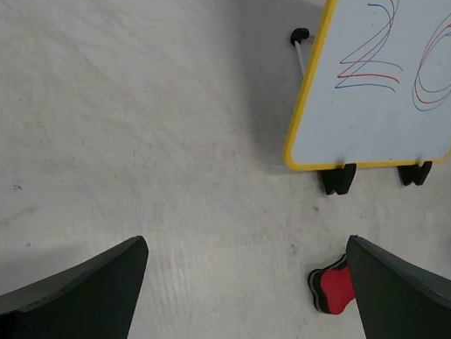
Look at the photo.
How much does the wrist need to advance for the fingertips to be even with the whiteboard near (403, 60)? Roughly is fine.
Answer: Around 20 centimetres forward.
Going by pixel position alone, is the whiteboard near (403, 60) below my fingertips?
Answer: No.
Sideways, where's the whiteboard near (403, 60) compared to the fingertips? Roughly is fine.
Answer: Best guess: 13 centimetres to the right.
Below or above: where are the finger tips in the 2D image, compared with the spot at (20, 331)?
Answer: The finger tips appear above the spot at (20, 331) in the 2D image.
